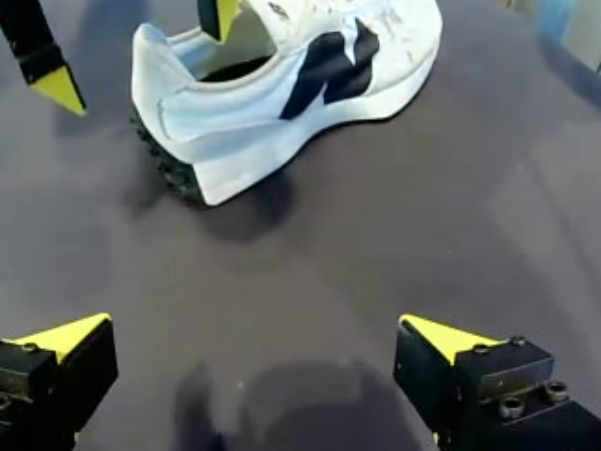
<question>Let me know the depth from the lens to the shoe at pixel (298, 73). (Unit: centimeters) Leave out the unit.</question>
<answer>23.4</answer>
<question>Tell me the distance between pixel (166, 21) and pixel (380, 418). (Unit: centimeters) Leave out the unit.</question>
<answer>45.5</answer>
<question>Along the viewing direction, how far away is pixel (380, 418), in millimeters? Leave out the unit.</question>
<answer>202</answer>
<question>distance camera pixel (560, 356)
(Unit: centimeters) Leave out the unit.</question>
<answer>20.7</answer>
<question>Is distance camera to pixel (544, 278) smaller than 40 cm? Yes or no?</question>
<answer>yes</answer>
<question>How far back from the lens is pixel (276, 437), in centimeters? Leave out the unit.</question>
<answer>20.0</answer>
